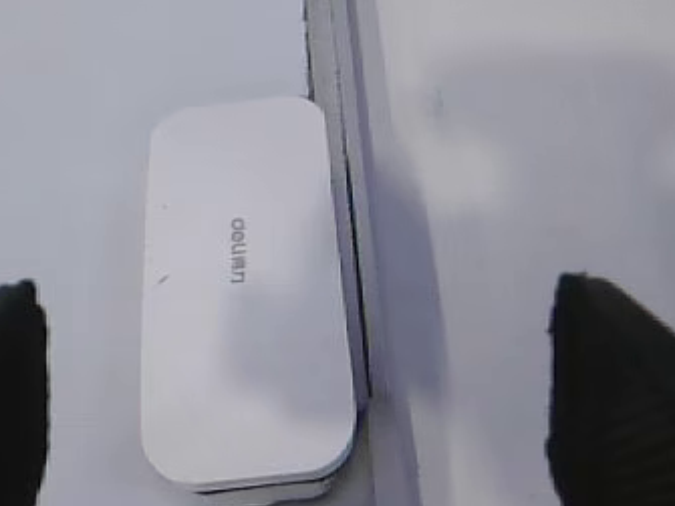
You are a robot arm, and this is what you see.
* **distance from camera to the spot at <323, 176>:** 32.2 cm
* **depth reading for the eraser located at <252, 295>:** 29.9 cm
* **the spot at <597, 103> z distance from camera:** 37.5 cm
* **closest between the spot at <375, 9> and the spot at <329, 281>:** the spot at <329, 281>
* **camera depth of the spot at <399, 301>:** 34.0 cm
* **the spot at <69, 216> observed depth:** 35.4 cm
